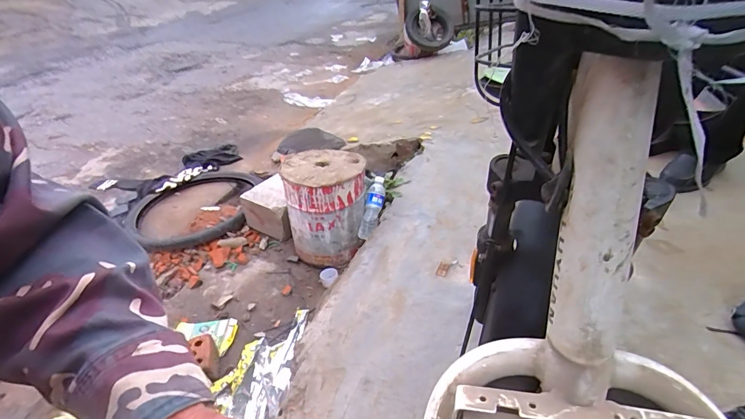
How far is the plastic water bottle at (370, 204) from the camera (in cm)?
135.2
